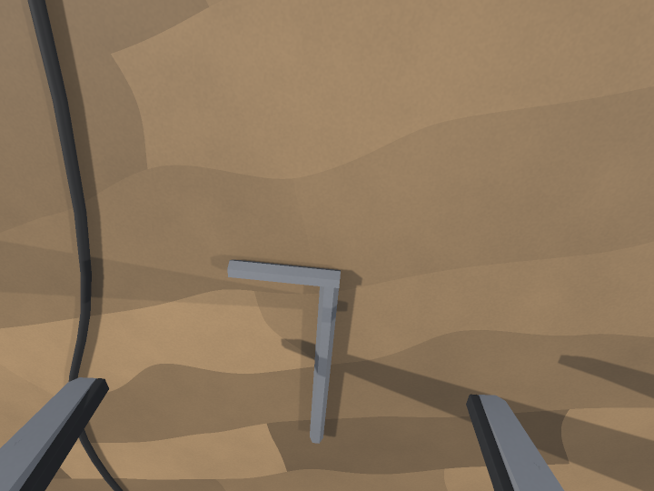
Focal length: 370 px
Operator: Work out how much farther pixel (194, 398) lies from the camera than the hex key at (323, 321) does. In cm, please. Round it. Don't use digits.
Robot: Four centimetres
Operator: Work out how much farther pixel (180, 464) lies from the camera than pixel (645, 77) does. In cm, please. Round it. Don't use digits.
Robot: Ten centimetres
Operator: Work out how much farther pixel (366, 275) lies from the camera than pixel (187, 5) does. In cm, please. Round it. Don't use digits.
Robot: Three centimetres
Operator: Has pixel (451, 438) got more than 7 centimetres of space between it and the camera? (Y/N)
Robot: Y
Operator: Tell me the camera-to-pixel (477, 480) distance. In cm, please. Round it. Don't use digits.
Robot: Seventeen centimetres
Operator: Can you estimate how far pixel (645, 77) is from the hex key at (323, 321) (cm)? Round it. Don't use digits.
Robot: Ten centimetres
